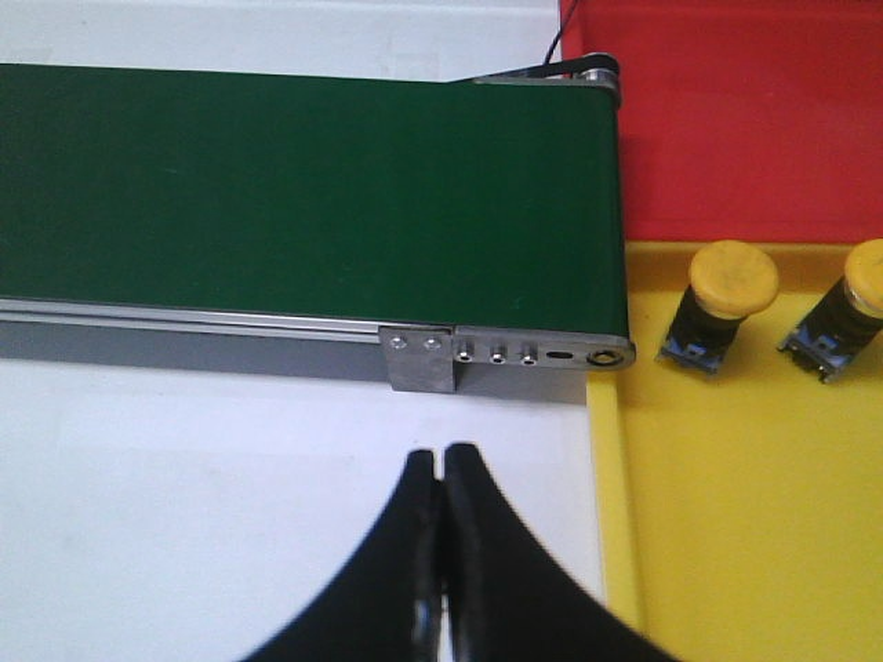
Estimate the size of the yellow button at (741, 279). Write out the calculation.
True span ≈ 3.7 cm
Edge pixels: (690, 279), (777, 279)
Span in the image = 777 − 690 = 87 px
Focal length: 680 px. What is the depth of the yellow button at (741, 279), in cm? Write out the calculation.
Distance = focal length × true span / span in the image = 680 × 3.7 / 87 = 28.9 cm
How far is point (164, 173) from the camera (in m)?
0.344
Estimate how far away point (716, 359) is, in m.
0.338
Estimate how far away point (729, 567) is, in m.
0.312
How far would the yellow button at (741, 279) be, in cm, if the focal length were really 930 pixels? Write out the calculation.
Distance = focal length × true span / span in the image = 930 × 3.7 / 87 = 39.6 cm
